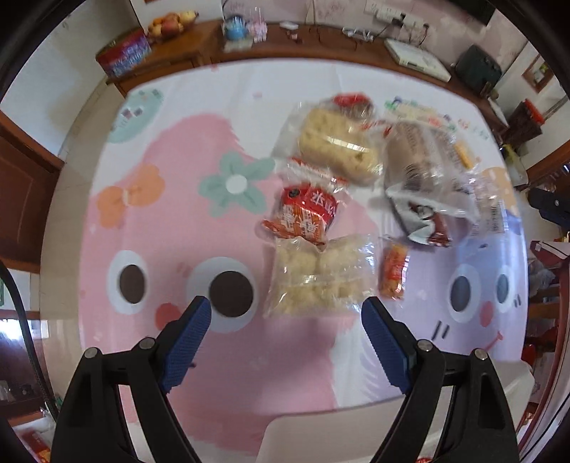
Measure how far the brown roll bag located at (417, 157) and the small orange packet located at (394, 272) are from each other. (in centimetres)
10.7 cm.
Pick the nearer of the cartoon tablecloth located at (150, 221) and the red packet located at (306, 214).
The red packet.
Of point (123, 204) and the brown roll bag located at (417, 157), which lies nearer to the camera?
The brown roll bag located at (417, 157).
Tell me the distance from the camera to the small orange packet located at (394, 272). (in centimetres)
17.2 cm.
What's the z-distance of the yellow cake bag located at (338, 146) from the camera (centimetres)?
18.3 cm.
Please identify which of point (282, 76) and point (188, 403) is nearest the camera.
Point (188, 403).
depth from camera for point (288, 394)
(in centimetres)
16.6 cm.
